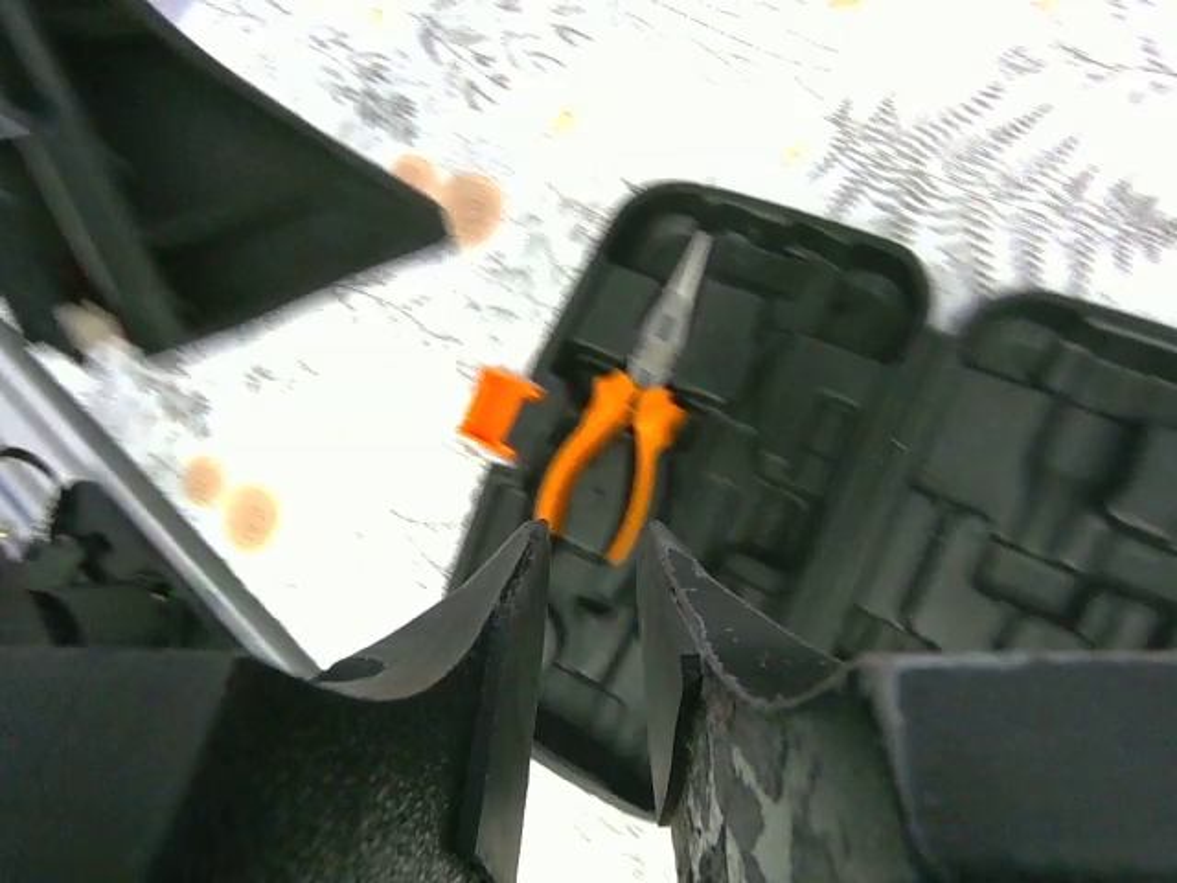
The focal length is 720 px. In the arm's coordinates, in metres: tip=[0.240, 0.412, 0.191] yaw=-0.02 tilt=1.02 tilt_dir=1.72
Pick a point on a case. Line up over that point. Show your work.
Case: at (892, 482)
Where the gripper would land: (703, 541)
Offset right in the picture ≈ 0.077 m
Offset up in the picture ≈ 0.022 m
Picture right, in the arm's axes = (cos(yaw), sin(yaw)) = (cos(-0.02), sin(-0.02)) = (1.000, -0.020)
Picture up, in the arm's axes = (-sin(yaw), cos(yaw)) = (0.020, 1.000)
Move = offset right × picture right + offset up × picture up = 0.077 × (1.000, -0.020) + 0.022 × (0.020, 1.000) = (0.077, 0.020) m
Goal = tip + move = (0.240, 0.412) + (0.077, 0.020) = (0.317, 0.432) m
Length of the move = √(0.077² + 0.020²) = 0.080 m
Already lined up (within 0.02 m)? 0.080 ≥ 0.02, so no
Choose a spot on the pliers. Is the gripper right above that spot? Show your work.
Pliers: at (631, 396)
Where the gripper would land: (703, 541)
Offset right in the picture ≈ -0.027 m
Offset up in the picture ≈ 0.062 m
Picture right, in the arm's axes = (cos(yaw), sin(yaw)) = (cos(-0.02), sin(-0.02)) = (1.000, -0.020)
Picture up, in the arm's axes = (-sin(yaw), cos(yaw)) = (0.020, 1.000)
Move = offset right × picture right + offset up × picture up = -0.027 × (1.000, -0.020) + 0.062 × (0.020, 1.000) = (-0.026, 0.063) m
Goal = tip + move = (0.240, 0.412) + (-0.026, 0.063) = (0.214, 0.475) m
Length of the move = √((-0.026)² + 0.063²) = 0.068 m
Lined up (within 0.02 m)? 0.068 ≥ 0.02, so no
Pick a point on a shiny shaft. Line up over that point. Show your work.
Shiny shaft: at (664, 332)
Where the gripper would land: (703, 541)
Offset right in the picture ≈ -0.012 m
Offset up in the picture ≈ 0.091 m
Picture right, in the arm's axes = (cos(yaw), sin(yaw)) = (cos(-0.02), sin(-0.02)) = (1.000, -0.020)
Picture up, in the arm's axes = (-sin(yaw), cos(yaw)) = (0.020, 1.000)
Move = offset right × picture right + offset up × picture up = -0.012 × (1.000, -0.020) + 0.091 × (0.020, 1.000) = (-0.010, 0.091) m
Goal = tip + move = (0.240, 0.412) + (-0.010, 0.091) = (0.230, 0.503) m
Length of the move = √((-0.010)² + 0.091²) = 0.092 m
Already lined up (within 0.02 m)? 0.092 ≥ 0.02, so no
